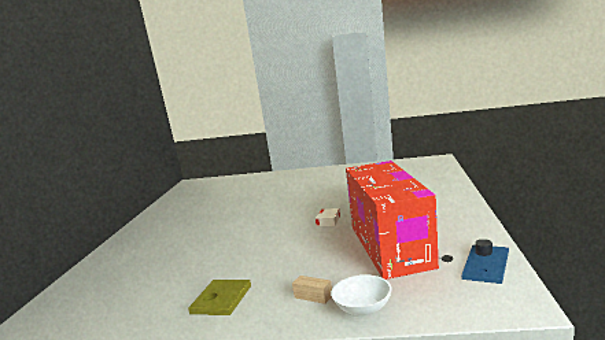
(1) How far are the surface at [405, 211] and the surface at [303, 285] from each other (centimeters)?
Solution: 20
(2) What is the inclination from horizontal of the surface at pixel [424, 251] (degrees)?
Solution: 90
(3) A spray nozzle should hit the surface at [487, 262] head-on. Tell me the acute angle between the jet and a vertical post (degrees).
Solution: 1
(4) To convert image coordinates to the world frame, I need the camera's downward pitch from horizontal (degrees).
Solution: 15
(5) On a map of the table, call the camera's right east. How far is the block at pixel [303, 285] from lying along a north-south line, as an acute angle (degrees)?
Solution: 56
